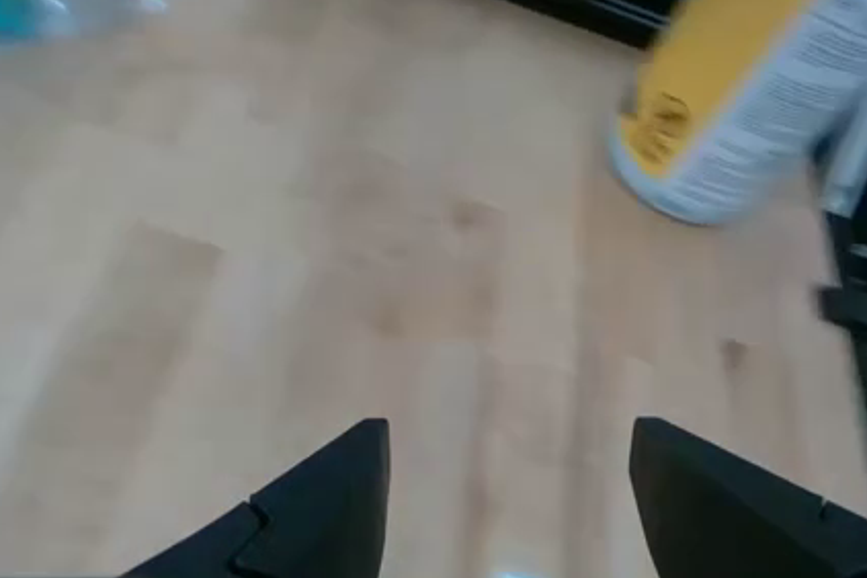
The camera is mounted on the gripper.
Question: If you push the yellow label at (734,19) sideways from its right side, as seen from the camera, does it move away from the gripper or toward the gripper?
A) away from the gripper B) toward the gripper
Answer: B)

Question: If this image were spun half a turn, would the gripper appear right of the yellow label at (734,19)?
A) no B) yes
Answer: B)

